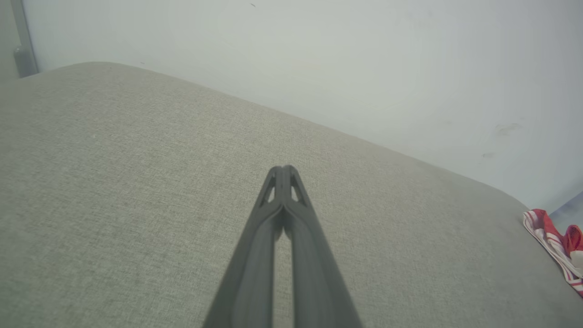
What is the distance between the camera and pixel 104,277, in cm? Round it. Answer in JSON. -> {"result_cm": 15}
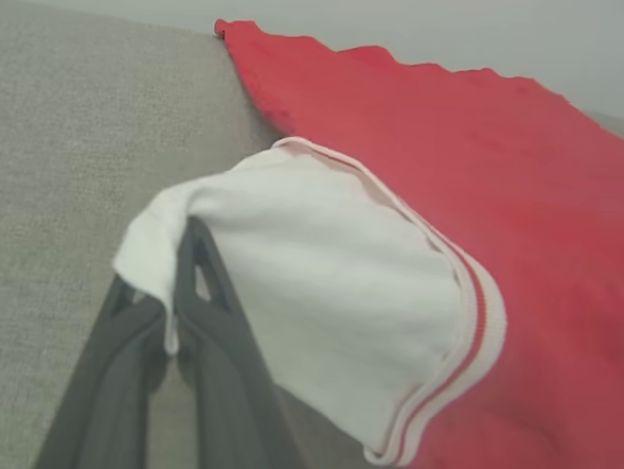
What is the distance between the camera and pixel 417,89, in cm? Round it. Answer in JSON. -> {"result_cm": 44}
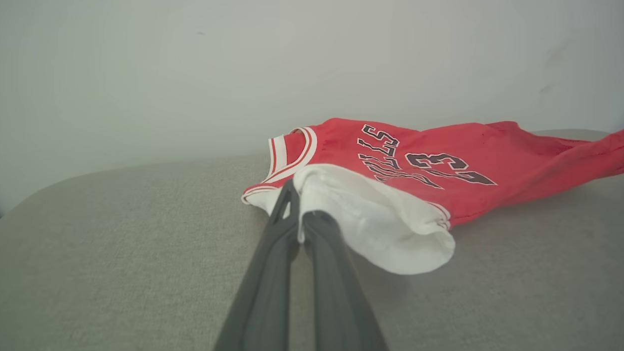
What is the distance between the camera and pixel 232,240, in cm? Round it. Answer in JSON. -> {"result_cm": 25}
